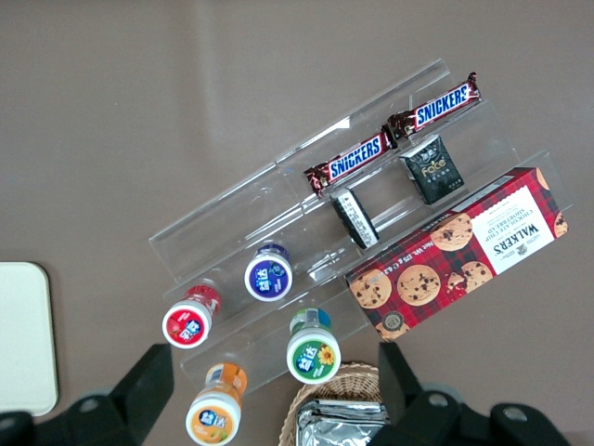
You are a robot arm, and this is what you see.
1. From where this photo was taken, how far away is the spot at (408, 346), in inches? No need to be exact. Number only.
24
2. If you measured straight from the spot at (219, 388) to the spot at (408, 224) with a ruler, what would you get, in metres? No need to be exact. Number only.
0.36
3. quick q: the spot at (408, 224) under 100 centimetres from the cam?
Yes.
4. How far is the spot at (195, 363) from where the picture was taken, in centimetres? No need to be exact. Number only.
54
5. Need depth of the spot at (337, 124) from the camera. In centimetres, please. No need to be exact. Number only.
57
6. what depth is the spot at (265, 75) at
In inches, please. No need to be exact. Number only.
22
